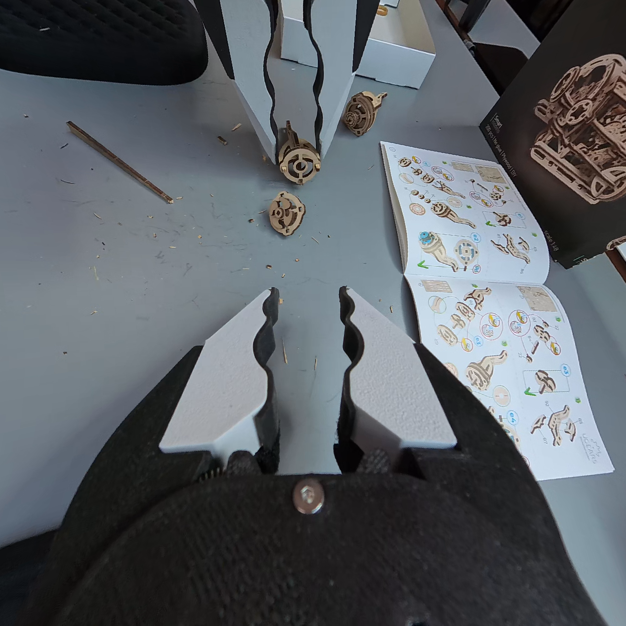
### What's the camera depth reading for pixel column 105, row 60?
Approx. 21.4 centimeters

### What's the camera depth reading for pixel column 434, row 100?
Approx. 31.7 centimeters

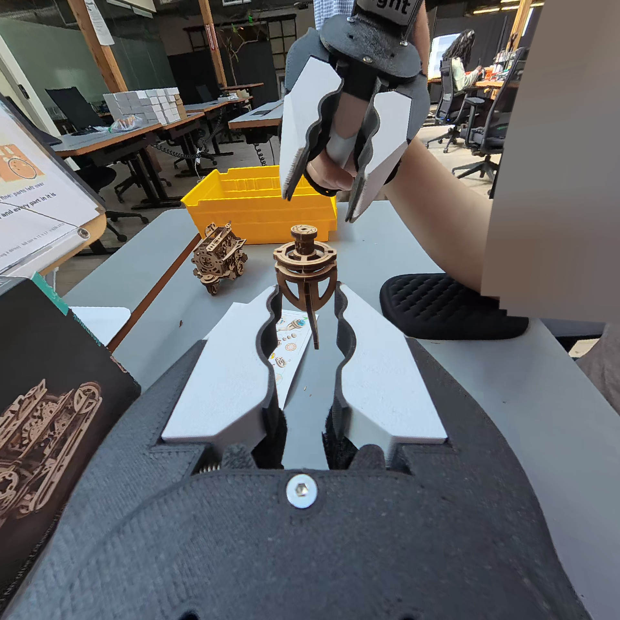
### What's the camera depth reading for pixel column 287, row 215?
Approx. 50.3 centimeters

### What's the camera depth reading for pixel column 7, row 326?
Approx. 17.6 centimeters

